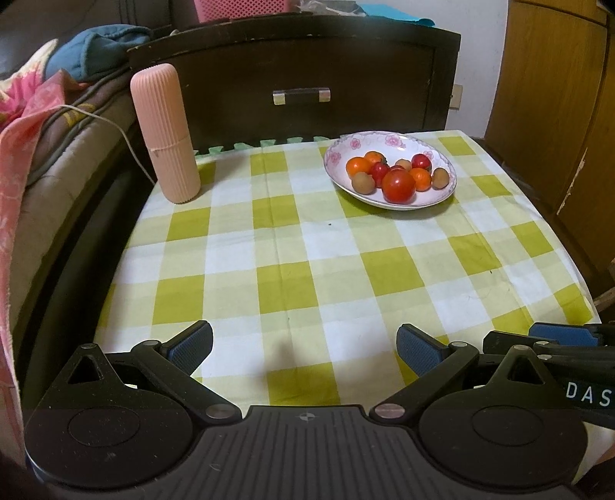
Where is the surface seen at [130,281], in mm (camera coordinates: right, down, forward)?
(-198, 24, 282)

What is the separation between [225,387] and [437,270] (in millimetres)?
239

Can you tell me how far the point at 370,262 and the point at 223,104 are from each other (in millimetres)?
342

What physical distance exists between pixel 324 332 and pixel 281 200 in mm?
188

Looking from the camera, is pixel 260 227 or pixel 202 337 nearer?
pixel 202 337

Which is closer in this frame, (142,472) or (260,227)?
(142,472)

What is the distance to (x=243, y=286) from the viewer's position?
0.282 metres

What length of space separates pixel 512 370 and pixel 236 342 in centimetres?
21.8

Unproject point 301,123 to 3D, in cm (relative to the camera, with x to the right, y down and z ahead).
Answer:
(-0.8, -23.0, 44.8)

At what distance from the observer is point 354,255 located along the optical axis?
1.000ft

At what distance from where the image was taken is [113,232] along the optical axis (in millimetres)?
316

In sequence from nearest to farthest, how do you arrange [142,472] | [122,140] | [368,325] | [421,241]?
[142,472], [368,325], [421,241], [122,140]

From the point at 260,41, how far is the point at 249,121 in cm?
14.1

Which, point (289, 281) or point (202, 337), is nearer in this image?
point (202, 337)

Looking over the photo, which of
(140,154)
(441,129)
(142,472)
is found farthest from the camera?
(441,129)

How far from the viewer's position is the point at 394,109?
43.6 centimetres

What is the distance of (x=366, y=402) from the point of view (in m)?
0.206

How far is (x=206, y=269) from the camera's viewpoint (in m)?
0.295

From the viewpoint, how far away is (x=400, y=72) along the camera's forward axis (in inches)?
15.07

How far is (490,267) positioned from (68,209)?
19.22 inches

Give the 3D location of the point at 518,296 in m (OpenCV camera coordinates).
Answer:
(0.237, 0.041, 0.255)

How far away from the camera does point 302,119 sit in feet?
1.452

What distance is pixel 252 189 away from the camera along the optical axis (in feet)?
1.252
